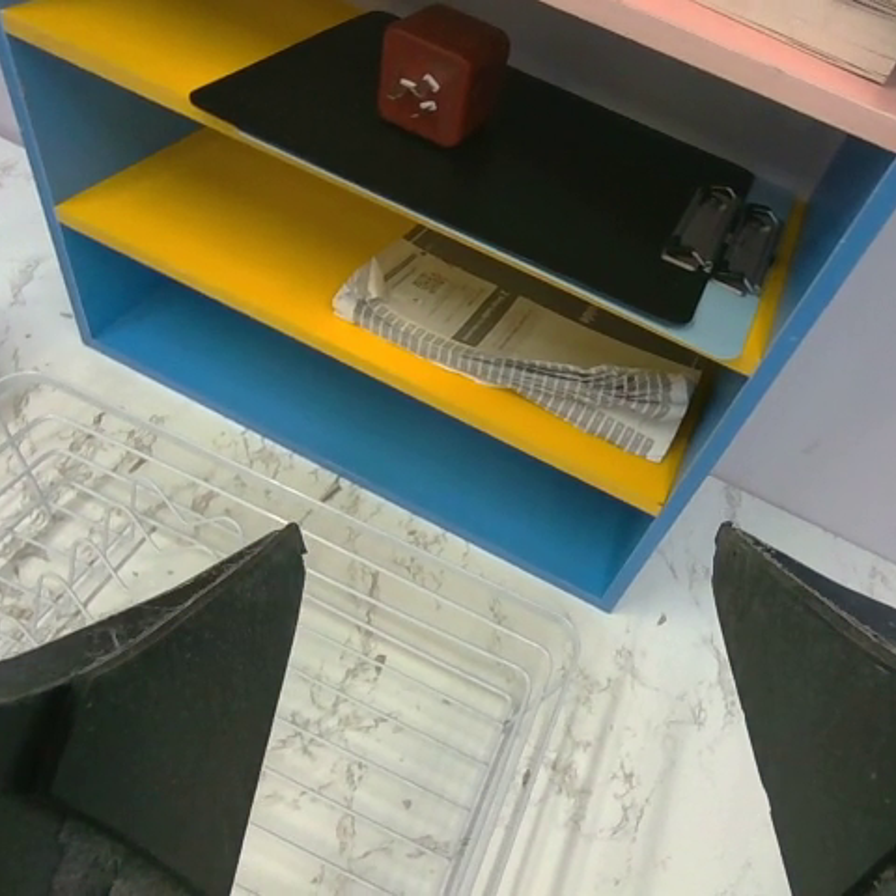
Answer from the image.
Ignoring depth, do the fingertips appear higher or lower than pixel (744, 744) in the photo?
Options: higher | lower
higher
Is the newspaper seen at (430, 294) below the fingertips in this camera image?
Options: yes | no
no
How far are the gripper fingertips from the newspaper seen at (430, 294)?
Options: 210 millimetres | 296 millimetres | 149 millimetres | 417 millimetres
417 millimetres
